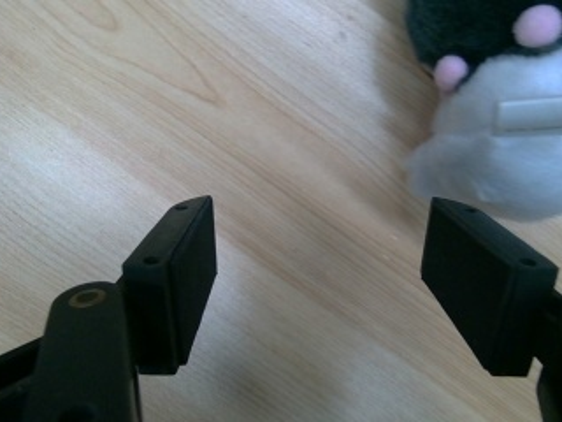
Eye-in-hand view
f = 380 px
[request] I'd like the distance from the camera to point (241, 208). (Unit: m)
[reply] I'd estimate 0.149 metres.
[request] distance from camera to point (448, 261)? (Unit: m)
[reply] Somewhere near 0.090 metres.
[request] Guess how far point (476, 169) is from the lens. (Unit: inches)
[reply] That's 4.1 inches.
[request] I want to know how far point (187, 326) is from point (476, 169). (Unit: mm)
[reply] Looks like 86 millimetres.
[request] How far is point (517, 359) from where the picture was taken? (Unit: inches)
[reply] Its depth is about 2.9 inches.
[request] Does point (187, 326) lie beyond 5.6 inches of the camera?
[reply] No.
